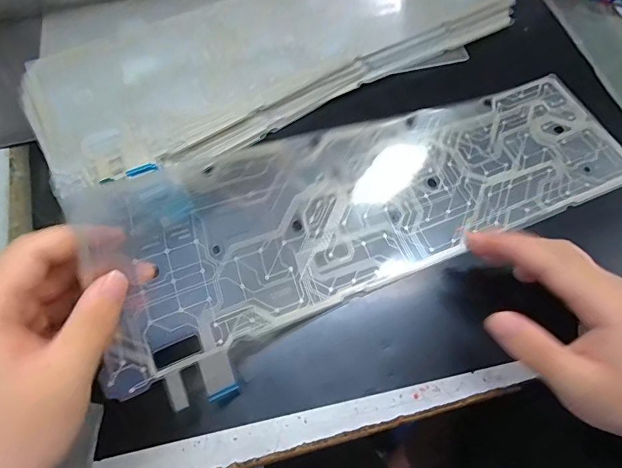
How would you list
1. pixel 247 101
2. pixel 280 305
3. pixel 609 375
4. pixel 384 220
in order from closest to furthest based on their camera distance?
pixel 609 375 < pixel 280 305 < pixel 384 220 < pixel 247 101

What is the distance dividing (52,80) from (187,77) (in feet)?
0.393

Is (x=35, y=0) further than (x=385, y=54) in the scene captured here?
Yes

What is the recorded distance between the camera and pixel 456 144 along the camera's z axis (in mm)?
368

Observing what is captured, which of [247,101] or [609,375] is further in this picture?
[247,101]

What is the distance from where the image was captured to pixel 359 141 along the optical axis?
12.97 inches

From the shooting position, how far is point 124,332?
228 millimetres

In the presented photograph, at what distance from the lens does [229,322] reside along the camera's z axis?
266mm

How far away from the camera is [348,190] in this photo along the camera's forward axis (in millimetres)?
322

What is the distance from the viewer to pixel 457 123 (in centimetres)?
37.2

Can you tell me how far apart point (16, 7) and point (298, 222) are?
0.429 meters

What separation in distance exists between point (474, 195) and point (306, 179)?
0.143 meters

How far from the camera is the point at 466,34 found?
1.382 ft

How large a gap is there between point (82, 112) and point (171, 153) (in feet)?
0.297

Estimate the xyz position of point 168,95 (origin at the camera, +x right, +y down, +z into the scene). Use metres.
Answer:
(-0.124, -0.120, 0.369)

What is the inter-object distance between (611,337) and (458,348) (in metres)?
0.092

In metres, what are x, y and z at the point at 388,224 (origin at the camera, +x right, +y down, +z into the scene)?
(0.060, -0.007, 0.329)

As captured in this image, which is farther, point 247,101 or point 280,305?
point 247,101

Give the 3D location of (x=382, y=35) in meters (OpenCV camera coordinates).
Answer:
(0.064, -0.179, 0.399)

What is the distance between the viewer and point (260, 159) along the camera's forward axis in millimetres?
269

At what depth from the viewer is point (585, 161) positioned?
362 mm

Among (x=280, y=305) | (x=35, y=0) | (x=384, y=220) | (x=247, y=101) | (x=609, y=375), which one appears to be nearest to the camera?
(x=609, y=375)

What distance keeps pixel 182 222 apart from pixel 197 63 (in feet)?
0.669
